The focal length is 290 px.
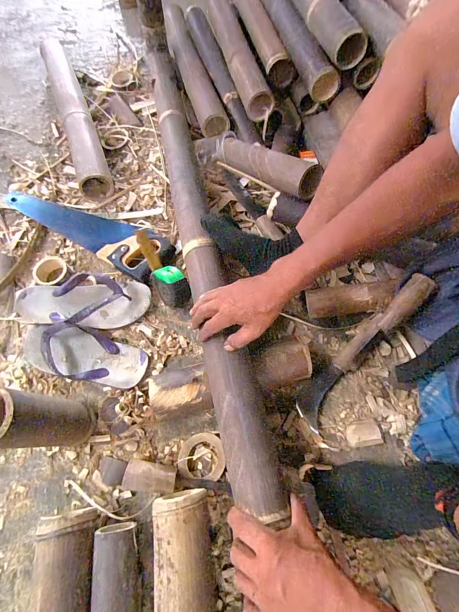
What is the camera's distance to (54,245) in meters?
0.675

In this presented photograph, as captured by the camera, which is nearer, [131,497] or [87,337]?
[131,497]

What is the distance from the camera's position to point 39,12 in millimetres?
1060

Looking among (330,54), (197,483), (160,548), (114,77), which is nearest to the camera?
(160,548)

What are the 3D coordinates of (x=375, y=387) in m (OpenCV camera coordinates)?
(0.263, 0.146, 0.532)

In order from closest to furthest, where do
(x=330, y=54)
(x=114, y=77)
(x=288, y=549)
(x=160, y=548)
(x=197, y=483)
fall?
(x=288, y=549) → (x=160, y=548) → (x=197, y=483) → (x=330, y=54) → (x=114, y=77)

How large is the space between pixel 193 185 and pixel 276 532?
1.982 ft

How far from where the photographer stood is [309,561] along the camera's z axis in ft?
1.034

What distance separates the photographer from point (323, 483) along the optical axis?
46.7 centimetres

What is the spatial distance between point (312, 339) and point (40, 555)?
517mm

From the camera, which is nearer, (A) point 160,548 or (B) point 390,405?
(A) point 160,548

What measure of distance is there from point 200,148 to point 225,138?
0.073m

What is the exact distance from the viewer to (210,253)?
547 millimetres

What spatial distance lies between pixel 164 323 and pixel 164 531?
33.6cm

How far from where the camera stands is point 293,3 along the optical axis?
0.642 metres

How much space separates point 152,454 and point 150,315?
256 millimetres

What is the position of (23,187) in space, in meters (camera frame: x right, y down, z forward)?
(-0.510, -0.295, 0.731)

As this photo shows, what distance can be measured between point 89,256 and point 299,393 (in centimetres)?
53.3

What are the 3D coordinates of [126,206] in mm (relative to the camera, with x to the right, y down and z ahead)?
(-251, -243, 721)

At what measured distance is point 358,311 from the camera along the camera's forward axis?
0.550 meters

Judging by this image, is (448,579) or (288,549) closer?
(288,549)

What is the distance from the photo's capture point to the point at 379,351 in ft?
1.848

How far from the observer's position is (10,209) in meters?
0.709
